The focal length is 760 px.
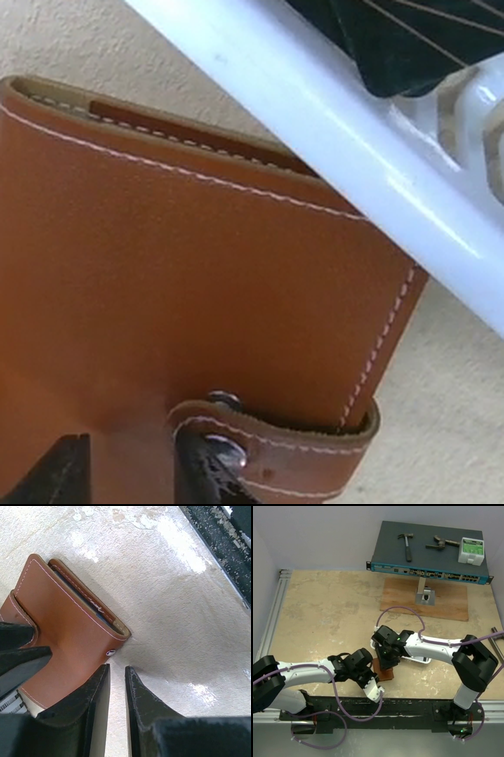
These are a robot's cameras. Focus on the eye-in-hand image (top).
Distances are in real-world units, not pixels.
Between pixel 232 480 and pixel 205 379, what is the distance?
0.107 feet

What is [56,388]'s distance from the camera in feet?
0.489

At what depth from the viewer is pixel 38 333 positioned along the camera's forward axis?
0.469 feet

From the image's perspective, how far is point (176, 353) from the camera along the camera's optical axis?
0.462ft

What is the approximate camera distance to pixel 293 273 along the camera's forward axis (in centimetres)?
13.1

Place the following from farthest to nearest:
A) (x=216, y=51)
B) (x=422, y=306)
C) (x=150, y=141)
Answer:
(x=422, y=306) → (x=150, y=141) → (x=216, y=51)

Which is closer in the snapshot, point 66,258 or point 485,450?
point 66,258

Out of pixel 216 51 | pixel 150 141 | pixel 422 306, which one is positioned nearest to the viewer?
pixel 216 51

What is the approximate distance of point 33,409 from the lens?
0.153m

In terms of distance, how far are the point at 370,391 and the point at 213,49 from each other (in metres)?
0.076

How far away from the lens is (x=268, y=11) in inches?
3.52

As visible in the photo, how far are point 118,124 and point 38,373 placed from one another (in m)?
0.054

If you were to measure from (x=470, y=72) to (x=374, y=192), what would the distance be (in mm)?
43

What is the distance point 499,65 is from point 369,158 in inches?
1.70

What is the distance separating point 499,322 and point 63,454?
0.070m

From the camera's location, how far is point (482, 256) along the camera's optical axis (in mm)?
98

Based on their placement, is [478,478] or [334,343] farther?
[478,478]

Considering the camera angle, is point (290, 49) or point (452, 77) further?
point (452, 77)

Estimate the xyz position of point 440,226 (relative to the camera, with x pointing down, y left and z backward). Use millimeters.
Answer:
(-3, -22, -96)

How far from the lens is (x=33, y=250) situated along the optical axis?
0.442ft

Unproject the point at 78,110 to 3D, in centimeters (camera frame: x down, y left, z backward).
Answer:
(-2.5, 3.0, -13.1)

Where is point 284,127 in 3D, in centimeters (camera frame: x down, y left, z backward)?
(-1.4, -0.3, -9.2)

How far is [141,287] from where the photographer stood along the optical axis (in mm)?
136
